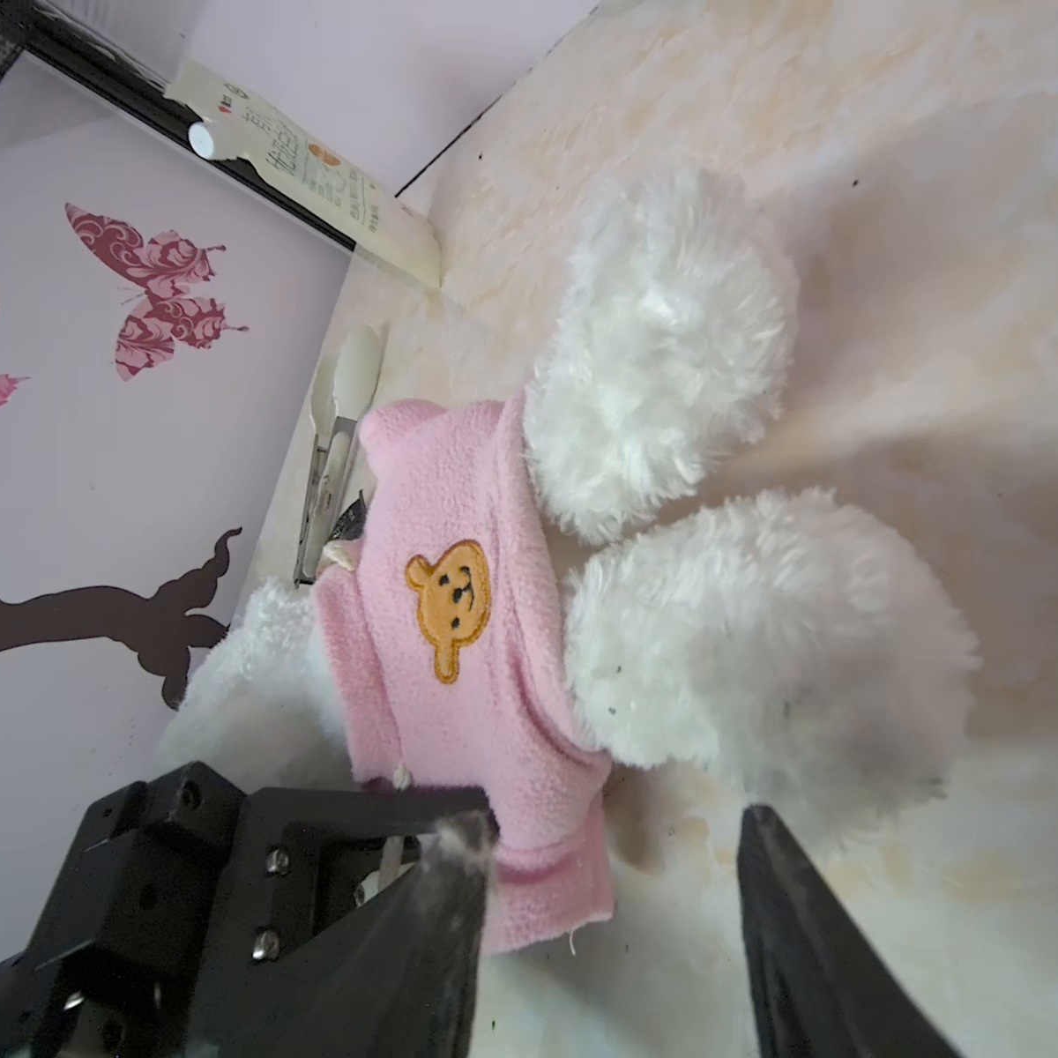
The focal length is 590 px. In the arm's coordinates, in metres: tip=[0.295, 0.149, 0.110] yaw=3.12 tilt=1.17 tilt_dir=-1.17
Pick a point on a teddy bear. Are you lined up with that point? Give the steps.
Teddy bear: pixel (758, 641)
Going straight down, the gripper lands at: (862, 850)
Offset right in the picture ≈ 0.019 m (as if seen from straight overhead; perspective puts the point's pixel left of the landing spot)
Offset up in the picture ≈ 0.031 m
Picture right, in the arm's axes = (cos(yaw), sin(yaw)) = (cos(3.12), sin(3.12)) = (-1.000, 0.022)
Picture up, in the arm's axes = (-sin(yaw), cos(yaw)) = (-0.022, -1.000)
Move = offset right · picture right + offset up · picture up = 0.019 · (-1.000, 0.022) + 0.031 · (-0.022, -1.000) = (-0.020, -0.031) m
New position = tip + move = (0.295, 0.149) + (-0.020, -0.031) = (0.275, 0.118) m
Length of the move = √((-0.020)² + (-0.031)²) = 0.037 m
Lined up (within 0.02 m)? 0.037 ≥ 0.02, so no
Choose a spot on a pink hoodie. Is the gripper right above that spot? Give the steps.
Pink hoodie: pixel (441, 622)
Going straight down, the gripper lands at: (862, 850)
Offset right in the picture ≈ -0.079 m
Offset up in the picture ≈ 0.057 m
Picture right, in the arm's axes = (cos(yaw), sin(yaw)) = (cos(3.12), sin(3.12)) = (-1.000, 0.022)
Picture up, in the arm's axes = (-sin(yaw), cos(yaw)) = (-0.022, -1.000)
Move = offset right · picture right + offset up · picture up = -0.079 · (-1.000, 0.022) + 0.057 · (-0.022, -1.000) = (0.078, -0.059) m
New position = tip + move = (0.295, 0.149) + (0.078, -0.059) = (0.373, 0.090) m
Length of the move = √(0.078² + (-0.059)²) = 0.098 m
Lined up (within 0.02 m)? 0.098 ≥ 0.02, so no
